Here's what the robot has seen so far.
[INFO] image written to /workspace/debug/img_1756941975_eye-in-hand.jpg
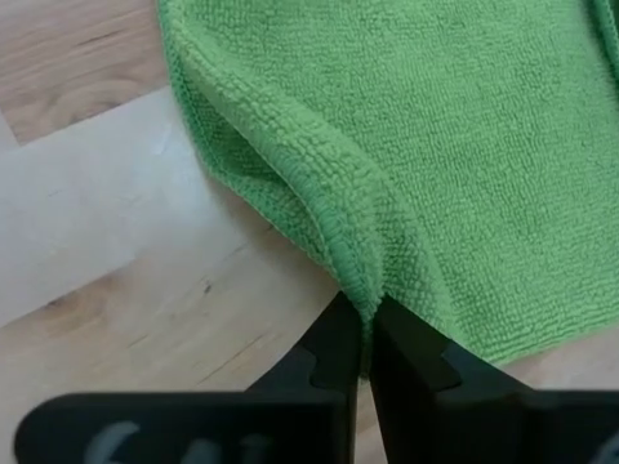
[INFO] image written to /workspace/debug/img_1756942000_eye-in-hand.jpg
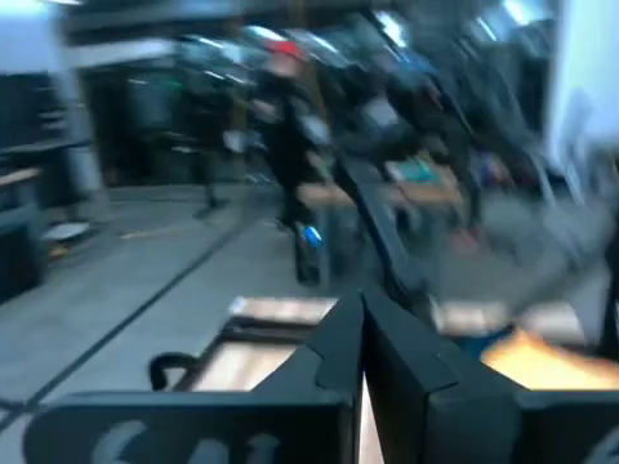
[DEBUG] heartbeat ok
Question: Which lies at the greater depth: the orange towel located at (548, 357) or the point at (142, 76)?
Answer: point at (142, 76)

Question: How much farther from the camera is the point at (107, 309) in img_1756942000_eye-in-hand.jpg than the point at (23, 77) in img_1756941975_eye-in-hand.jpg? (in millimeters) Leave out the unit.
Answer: 2730

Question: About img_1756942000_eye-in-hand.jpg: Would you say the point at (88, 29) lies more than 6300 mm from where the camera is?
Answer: Nope.

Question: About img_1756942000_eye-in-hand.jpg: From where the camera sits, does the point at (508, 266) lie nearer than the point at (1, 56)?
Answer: Yep.

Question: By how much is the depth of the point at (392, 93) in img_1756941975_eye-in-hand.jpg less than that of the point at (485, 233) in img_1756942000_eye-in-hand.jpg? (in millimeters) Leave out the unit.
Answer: 3354

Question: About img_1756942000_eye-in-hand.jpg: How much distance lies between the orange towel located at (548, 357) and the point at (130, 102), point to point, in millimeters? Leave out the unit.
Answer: 4921

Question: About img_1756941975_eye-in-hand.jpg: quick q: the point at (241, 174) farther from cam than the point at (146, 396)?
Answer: Yep.

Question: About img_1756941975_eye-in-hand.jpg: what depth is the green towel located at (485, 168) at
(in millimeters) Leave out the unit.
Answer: 141

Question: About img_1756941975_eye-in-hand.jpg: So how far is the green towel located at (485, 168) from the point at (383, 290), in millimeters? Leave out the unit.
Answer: 61

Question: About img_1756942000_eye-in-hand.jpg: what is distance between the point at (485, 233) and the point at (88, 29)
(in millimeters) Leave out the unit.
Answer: 4436

